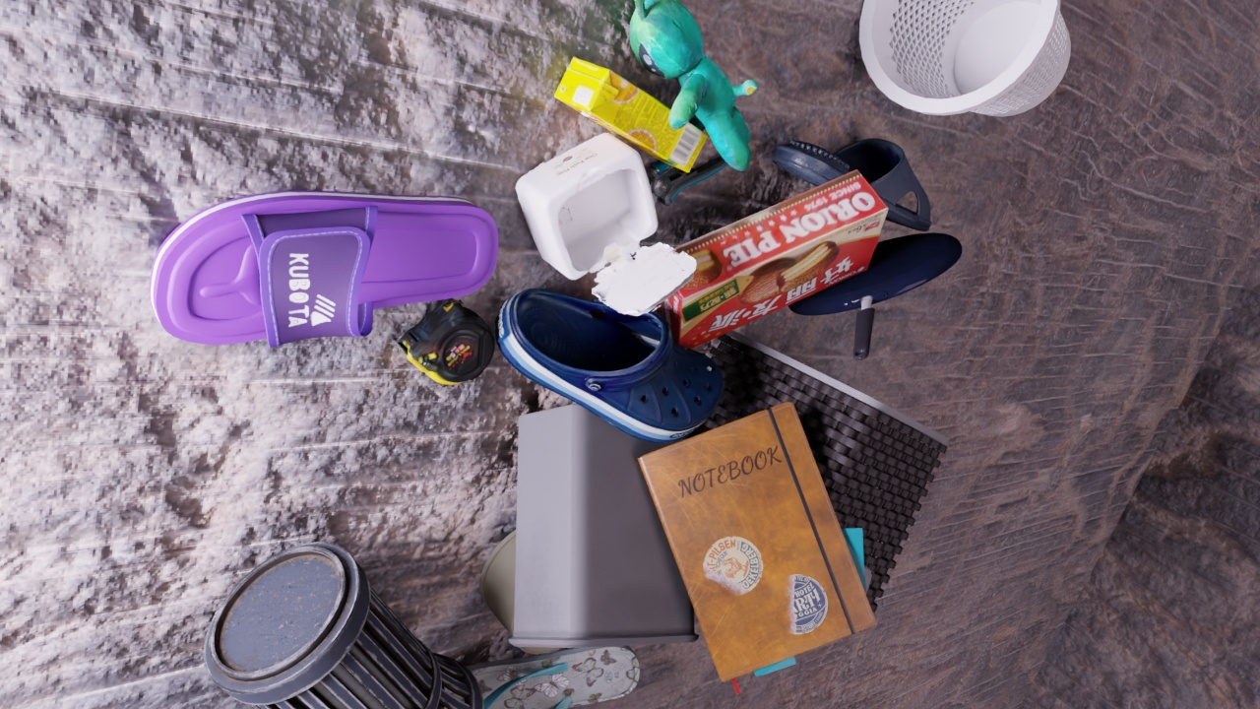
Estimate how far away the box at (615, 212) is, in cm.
78.9
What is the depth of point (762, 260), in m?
0.90
